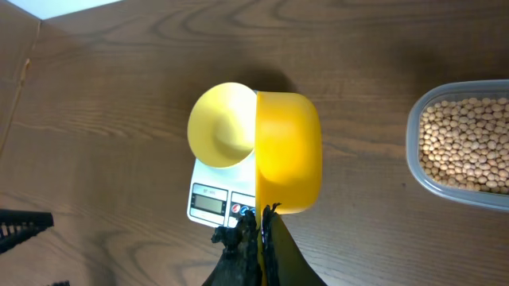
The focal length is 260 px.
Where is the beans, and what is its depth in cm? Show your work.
Location: (469, 143)
Endpoints: (463, 99), (463, 187)
Span in pixels = 187 - 99 = 88 px
True span ≈ 9.1 cm
Distance from the camera = focal length * true span / span in pixels = 260 * 9.1 / 88 = 26.9 cm
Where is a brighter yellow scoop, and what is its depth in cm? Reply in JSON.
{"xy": [288, 151], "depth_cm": 10.5}
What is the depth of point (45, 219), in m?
0.262
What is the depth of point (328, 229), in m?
0.347
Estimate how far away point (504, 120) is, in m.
0.251
